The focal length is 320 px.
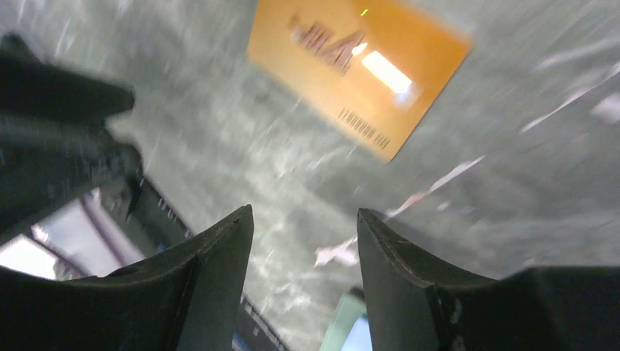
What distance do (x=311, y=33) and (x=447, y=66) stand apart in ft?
0.18

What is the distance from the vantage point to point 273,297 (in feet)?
0.78

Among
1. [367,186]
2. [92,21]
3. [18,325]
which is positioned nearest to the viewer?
[18,325]

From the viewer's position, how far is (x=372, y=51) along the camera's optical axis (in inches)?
4.64

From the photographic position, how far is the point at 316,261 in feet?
0.62

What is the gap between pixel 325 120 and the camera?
0.469 ft

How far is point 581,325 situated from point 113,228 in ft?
1.44

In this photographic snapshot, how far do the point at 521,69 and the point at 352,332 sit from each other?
0.523 ft

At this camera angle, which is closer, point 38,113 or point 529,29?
point 529,29

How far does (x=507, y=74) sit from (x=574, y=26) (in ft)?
0.06

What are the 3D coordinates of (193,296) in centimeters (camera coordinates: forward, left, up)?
(7.8, 3.0, -3.0)

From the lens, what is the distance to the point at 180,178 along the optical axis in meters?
0.24

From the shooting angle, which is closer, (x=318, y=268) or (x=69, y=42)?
(x=318, y=268)

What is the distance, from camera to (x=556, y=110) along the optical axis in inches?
3.71

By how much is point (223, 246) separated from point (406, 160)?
0.08 metres

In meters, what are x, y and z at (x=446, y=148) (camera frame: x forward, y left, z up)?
(0.118, -0.049, 0.009)

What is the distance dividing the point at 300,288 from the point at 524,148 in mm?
159

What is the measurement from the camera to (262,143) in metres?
0.17

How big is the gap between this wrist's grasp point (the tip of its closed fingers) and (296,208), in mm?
31

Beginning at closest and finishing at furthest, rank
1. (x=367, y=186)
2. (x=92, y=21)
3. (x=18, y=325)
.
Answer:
(x=18, y=325) < (x=367, y=186) < (x=92, y=21)

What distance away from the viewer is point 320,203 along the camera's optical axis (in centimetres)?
16.7

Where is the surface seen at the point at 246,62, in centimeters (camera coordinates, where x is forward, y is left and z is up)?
(15.5, 3.4, 5.5)

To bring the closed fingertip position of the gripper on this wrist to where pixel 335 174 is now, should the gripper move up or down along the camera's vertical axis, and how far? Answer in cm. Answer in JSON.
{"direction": "up", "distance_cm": 1.9}

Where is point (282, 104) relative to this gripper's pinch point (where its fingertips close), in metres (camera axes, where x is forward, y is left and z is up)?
(0.004, 0.010, 0.052)

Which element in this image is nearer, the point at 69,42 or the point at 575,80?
the point at 575,80

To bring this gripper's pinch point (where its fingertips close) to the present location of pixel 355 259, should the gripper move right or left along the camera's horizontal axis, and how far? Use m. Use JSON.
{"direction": "right", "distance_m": 0.027}

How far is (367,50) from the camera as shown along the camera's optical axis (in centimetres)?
11.9
